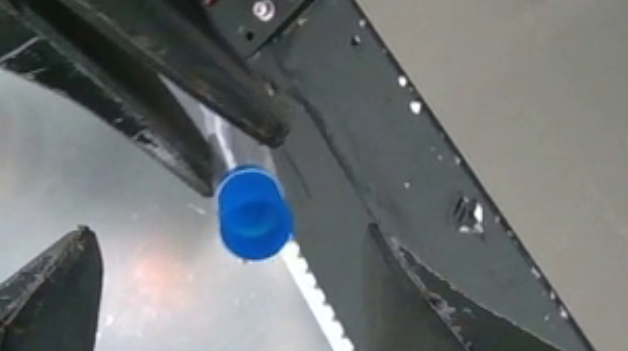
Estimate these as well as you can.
How wide does the cap at [252, 217] measure? 1.2 cm
How long is it, the cap at [252, 217]? 1.7 cm
What depth would a depth sensor at the camera report for the cap at [252, 217]? 14.1 cm
